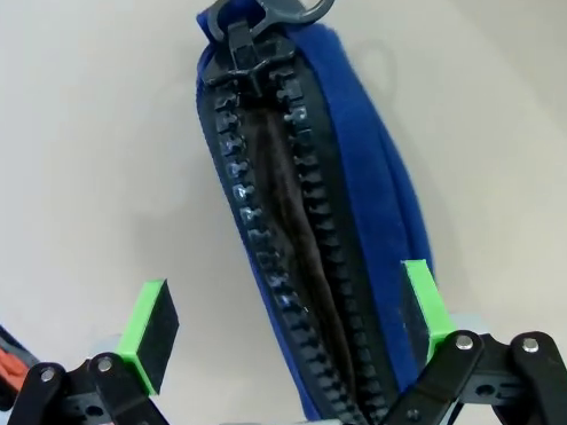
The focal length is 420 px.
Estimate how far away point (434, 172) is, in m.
0.232
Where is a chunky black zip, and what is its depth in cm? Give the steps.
Position in the image: (260, 89)
Endpoints: (245, 244), (349, 209)
Apparent size = √((349 - 245)² + (244 - 209)²) = 110 px
True size ≈ 3.9 cm
Distance from the camera = focal length × true size / apparent size = 420 × 3.9 / 110 = 14.9 cm
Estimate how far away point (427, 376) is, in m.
0.086
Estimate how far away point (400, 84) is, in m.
0.226
